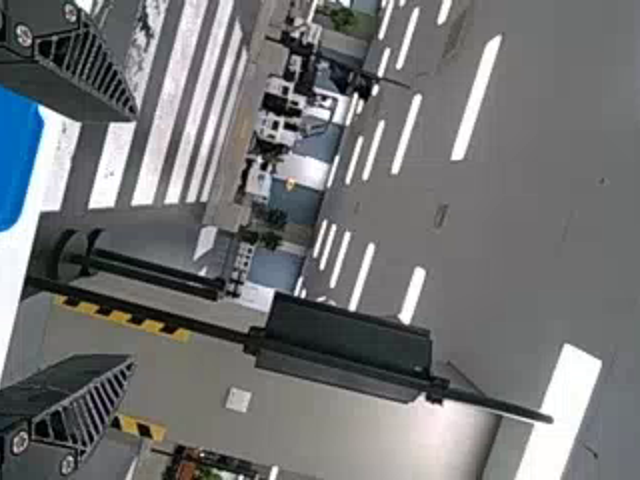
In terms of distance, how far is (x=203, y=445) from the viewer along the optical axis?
2386 millimetres

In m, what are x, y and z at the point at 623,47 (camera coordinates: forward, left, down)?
(2.485, -1.675, -1.074)

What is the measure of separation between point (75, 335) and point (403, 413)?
1875 millimetres

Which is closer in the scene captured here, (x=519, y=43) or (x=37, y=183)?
(x=37, y=183)

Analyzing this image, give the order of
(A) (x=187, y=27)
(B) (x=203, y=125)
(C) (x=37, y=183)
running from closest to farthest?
(C) (x=37, y=183) → (A) (x=187, y=27) → (B) (x=203, y=125)

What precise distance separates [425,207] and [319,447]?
305.8 cm

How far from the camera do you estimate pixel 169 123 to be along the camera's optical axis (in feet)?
11.10

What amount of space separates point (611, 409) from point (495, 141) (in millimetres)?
2344

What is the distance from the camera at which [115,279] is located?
2577 millimetres

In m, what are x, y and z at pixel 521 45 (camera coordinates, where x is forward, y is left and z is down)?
(3.682, -1.667, -1.629)

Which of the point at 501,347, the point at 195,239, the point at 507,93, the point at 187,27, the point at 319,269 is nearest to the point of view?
the point at 501,347

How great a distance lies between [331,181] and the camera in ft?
39.76

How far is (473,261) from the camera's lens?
135.57 inches

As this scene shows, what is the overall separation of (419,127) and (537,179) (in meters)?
3.17

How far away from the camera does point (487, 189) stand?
356.0 cm

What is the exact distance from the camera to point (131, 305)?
5.527 ft

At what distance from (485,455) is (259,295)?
9812 millimetres

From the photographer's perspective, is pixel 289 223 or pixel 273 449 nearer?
pixel 273 449

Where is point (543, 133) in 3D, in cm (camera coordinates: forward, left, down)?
(301.6, -150.6, -72.8)

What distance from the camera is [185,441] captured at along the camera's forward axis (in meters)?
2.37

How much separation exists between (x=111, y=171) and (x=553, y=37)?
321.5cm

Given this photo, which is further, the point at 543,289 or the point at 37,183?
the point at 543,289

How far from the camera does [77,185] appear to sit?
7.177 ft
